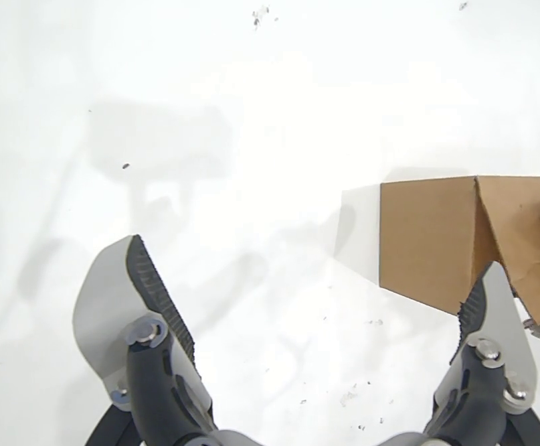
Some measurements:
The scene depth at point 261,133 is 0.201 m.
The photo places point 312,221 at a depth of 0.215 m.
In the real scene, point 357,108 and point 261,133 are separated by 0.072 m, point to point.
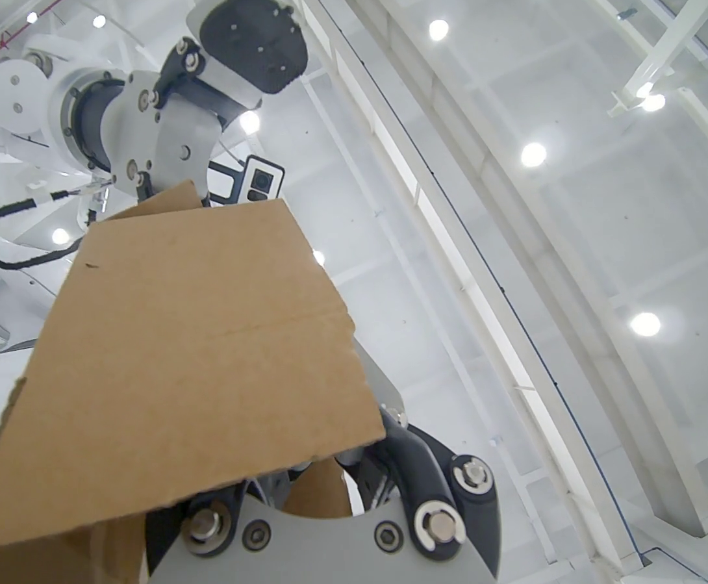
The scene depth at point 403,326 is 5.605 m.
The photo places point 127,416 at a depth of 0.056 m.
In the real scene, point 353,148 and point 427,129 are separated by 1.554 m, point to point.
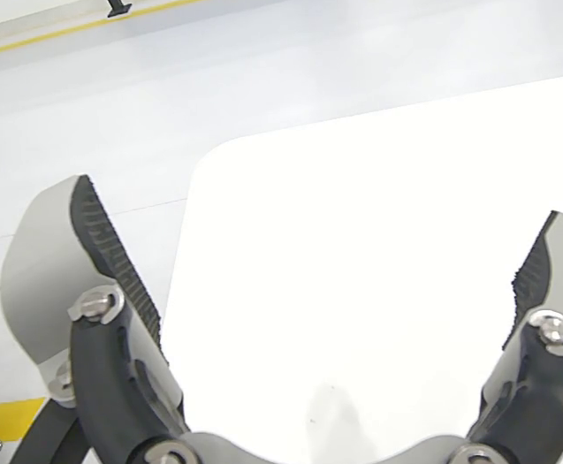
The scene depth at point 277,288 is 0.325 m.
The photo places point 322,142 at a depth of 0.414 m.
In the real scene, point 509,460 and point 505,135 are separated by 0.362 m, point to point.
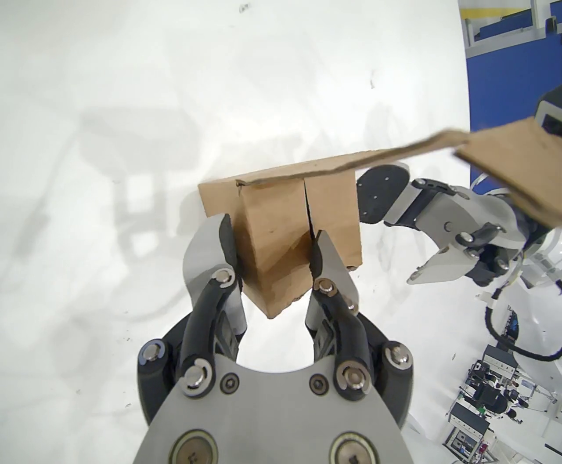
The scene depth at point 163,257 is 0.159 m.
The photo places point 272,44 at a depth of 0.168 m.
In the real scene, point 81,39 and point 163,257 are separated by 0.144 m, point to point.
